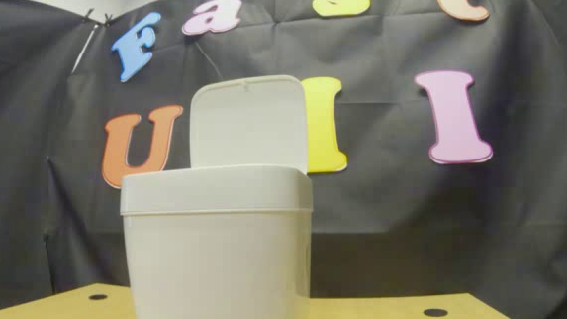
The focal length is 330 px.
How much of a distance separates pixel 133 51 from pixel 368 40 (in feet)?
2.864

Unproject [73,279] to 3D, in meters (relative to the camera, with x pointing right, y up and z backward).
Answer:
(-0.775, -0.429, -0.889)

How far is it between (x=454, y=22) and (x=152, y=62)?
1.001 m

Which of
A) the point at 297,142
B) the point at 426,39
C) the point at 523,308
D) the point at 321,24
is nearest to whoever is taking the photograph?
the point at 297,142

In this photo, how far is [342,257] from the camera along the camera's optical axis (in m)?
0.717

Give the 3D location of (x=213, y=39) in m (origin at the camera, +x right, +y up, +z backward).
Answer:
(-0.236, 0.482, -1.005)

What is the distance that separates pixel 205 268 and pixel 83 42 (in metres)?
1.531

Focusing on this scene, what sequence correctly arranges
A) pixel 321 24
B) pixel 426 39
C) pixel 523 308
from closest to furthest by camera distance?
pixel 523 308 → pixel 426 39 → pixel 321 24

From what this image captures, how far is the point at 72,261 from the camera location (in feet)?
2.969

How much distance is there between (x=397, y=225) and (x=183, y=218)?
0.563 m

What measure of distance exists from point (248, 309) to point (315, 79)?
0.733 metres

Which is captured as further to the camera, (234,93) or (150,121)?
(150,121)

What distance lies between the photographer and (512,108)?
674mm

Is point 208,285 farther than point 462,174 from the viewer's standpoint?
No

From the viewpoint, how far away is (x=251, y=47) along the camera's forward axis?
0.951m

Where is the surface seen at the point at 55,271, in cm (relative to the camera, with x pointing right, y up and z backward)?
(-88.4, -40.7, -91.1)

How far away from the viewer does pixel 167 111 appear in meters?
0.961

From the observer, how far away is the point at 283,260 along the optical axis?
279mm

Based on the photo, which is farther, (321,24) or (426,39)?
(321,24)

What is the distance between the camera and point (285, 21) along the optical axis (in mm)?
953

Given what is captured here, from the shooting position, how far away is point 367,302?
2.048ft

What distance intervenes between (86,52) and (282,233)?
147.3cm

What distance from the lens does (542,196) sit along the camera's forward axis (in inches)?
23.67
